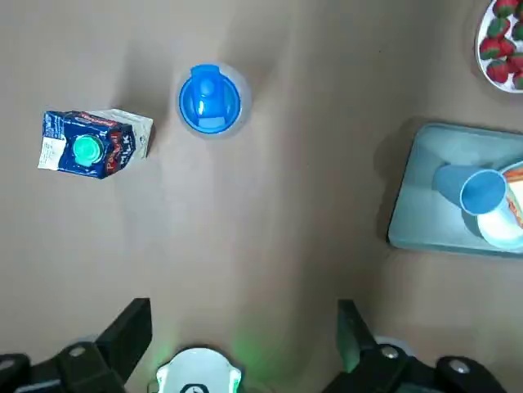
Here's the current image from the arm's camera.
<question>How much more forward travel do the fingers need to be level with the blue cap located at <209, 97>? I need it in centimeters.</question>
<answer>17.4 centimetres more.</answer>
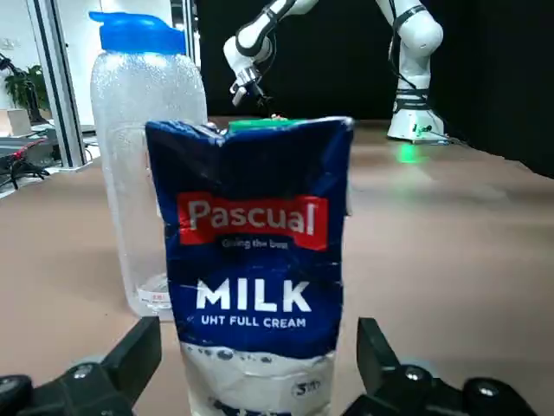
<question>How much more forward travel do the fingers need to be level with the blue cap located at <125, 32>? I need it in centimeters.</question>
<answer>9.7 centimetres more.</answer>
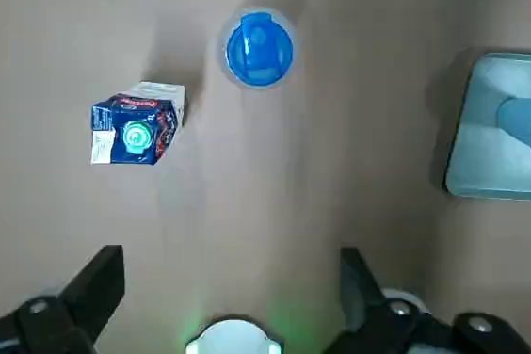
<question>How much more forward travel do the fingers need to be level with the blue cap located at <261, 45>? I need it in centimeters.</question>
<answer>19.1 centimetres more.</answer>
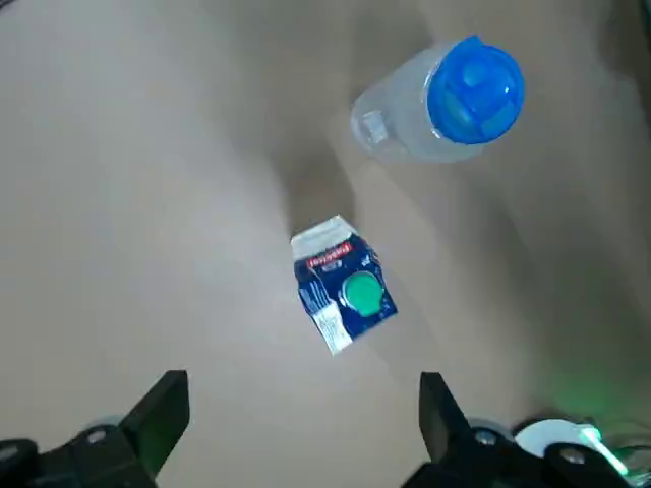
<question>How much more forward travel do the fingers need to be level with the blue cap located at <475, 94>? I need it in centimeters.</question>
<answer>11.7 centimetres more.</answer>
